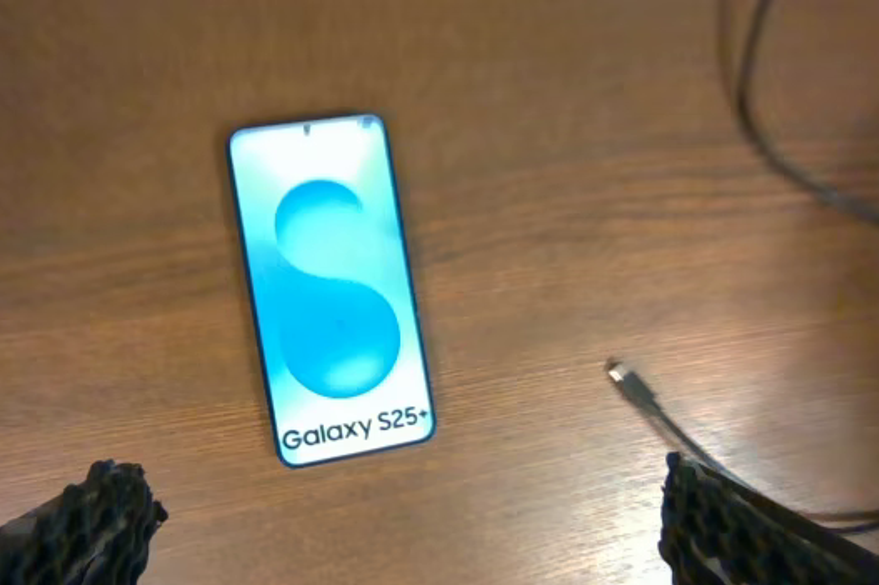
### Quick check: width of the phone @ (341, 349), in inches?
2.9 in

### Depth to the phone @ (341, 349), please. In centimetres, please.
25.2 cm

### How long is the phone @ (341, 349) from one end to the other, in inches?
6.2 in

